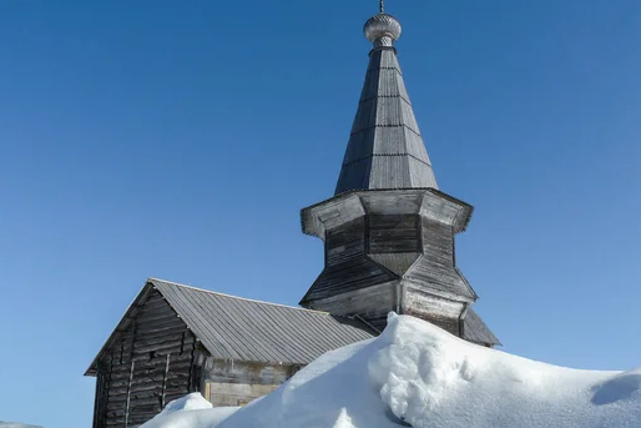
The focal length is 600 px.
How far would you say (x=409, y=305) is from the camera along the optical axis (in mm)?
16462

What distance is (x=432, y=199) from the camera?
17625 mm

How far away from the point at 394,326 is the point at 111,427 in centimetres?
1163

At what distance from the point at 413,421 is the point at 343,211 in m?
14.5

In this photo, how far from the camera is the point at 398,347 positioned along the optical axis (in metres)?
4.01

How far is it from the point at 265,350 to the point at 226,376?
40.4 inches

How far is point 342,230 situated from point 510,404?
14.7 meters

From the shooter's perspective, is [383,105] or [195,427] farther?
[383,105]

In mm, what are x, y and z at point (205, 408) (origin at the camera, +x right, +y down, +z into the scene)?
(-1104, 1863, 5729)

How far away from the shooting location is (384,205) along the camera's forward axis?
696 inches

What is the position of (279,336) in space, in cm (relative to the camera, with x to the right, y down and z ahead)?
(-93, 280, 1369)

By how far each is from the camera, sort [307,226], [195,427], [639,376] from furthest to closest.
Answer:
[307,226] → [195,427] → [639,376]

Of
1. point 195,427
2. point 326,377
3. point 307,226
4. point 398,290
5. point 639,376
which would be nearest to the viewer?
point 639,376

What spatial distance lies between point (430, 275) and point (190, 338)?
7560mm

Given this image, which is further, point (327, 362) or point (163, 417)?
point (163, 417)

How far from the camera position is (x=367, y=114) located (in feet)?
68.4

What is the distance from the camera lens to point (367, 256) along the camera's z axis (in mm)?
17262

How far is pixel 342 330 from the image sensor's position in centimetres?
1547

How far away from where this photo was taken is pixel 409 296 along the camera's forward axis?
1654 cm

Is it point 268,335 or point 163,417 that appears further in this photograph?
point 268,335

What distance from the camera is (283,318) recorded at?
14942 millimetres

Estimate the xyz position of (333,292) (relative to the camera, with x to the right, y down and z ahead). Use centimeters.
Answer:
(39, 234, 1777)

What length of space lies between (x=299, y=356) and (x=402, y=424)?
30.7ft
